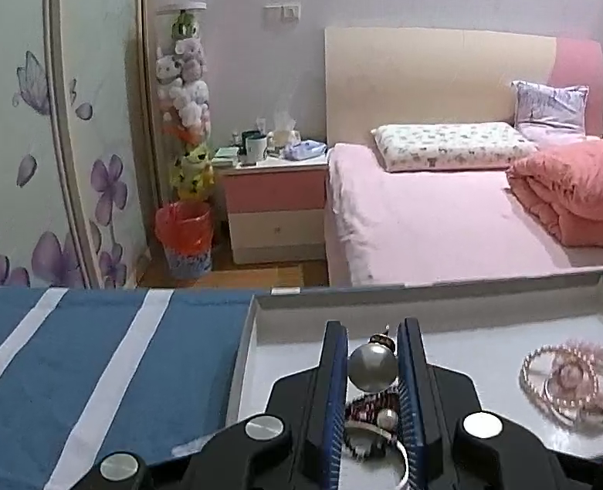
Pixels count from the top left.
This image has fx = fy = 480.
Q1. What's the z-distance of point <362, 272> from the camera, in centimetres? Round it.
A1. 118 centimetres or so.

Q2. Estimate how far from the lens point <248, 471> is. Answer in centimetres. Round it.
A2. That's 7 centimetres.

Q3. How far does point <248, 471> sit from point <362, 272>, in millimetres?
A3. 1124 millimetres or so.

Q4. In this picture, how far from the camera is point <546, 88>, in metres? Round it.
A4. Somewhere near 2.03 metres.

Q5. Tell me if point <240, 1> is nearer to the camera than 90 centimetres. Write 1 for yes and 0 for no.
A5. 0

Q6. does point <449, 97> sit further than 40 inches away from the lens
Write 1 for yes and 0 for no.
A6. 1

